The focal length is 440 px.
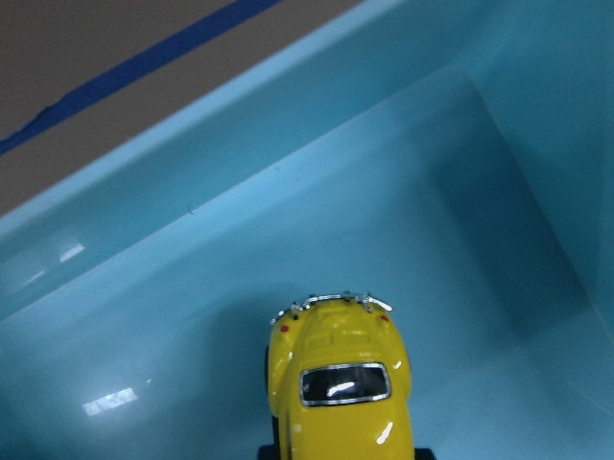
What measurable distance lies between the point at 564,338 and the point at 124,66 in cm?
24.1

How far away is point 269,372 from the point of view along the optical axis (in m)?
0.135

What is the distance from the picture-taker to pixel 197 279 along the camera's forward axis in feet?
0.676

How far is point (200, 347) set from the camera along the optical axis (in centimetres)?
20.7

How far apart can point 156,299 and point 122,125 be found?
81 mm

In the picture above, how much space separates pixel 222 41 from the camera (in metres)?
0.200

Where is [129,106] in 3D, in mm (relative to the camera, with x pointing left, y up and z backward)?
(80, 55, -200)

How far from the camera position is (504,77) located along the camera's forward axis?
7.71 inches

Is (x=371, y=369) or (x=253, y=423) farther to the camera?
(x=253, y=423)

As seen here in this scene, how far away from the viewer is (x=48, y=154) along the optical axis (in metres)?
0.200

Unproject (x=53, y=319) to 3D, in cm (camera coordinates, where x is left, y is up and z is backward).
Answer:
(11.8, -4.3, -20.6)

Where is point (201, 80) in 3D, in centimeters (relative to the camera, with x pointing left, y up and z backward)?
(4.8, 6.7, -20.0)

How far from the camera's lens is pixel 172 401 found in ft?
0.684

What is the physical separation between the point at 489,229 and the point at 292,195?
0.309 feet

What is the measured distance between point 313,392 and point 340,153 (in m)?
0.115

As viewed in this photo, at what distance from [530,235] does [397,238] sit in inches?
2.47

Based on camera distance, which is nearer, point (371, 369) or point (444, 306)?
point (371, 369)

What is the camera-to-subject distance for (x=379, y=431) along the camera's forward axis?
0.119 meters

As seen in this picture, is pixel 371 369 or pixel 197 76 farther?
pixel 197 76

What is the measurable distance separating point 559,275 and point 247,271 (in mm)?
148

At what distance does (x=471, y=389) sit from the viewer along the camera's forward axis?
0.211 metres
